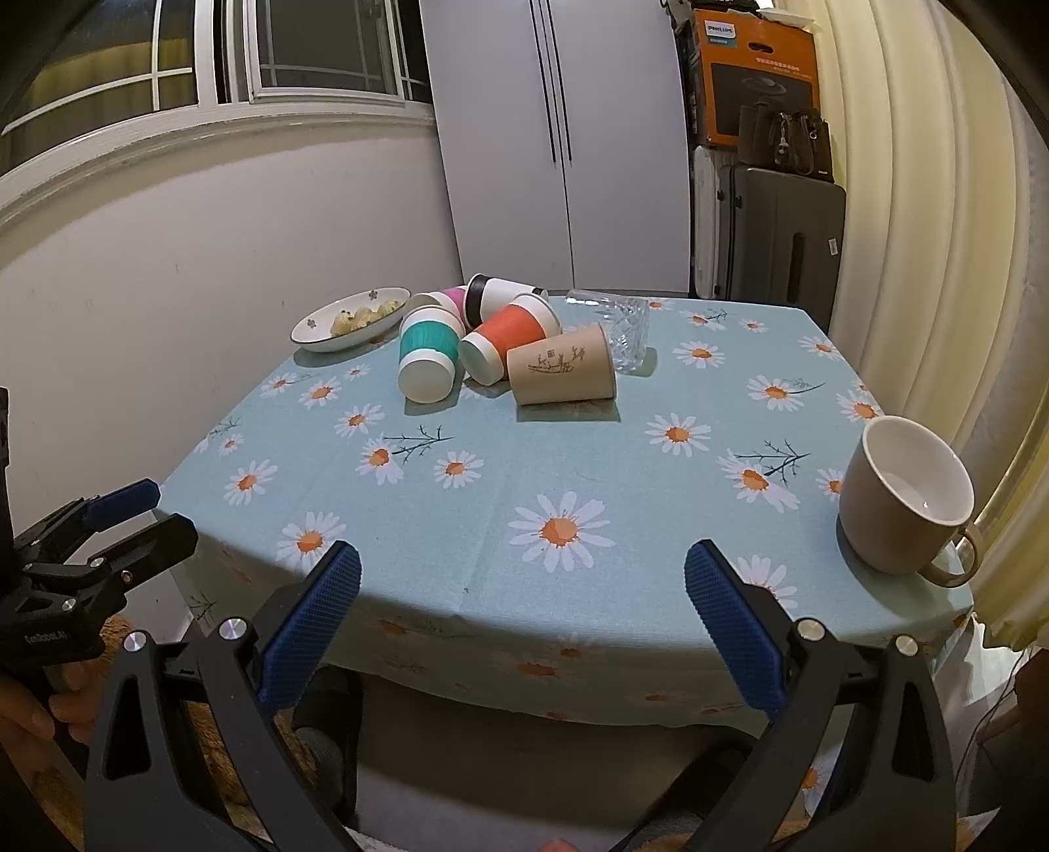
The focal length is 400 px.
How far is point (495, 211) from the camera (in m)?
1.514
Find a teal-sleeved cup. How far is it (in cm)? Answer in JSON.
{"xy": [427, 358], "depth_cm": 36.3}
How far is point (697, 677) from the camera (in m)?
0.195
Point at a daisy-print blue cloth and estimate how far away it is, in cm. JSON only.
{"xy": [591, 472], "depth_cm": 29.3}
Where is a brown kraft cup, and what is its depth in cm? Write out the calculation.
Location: (562, 366)
Opposite edges: (509, 382), (611, 360)
Span in the image = sqrt((611 - 509)^2 + (382 - 360)^2) = 104 px
Actual span ≈ 8.8 cm
Depth = focal length * actual span / span in the image = 400 * 8.8 / 104 = 33.8 cm
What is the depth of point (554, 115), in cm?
119.7
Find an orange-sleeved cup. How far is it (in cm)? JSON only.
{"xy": [509, 338], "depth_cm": 38.3}
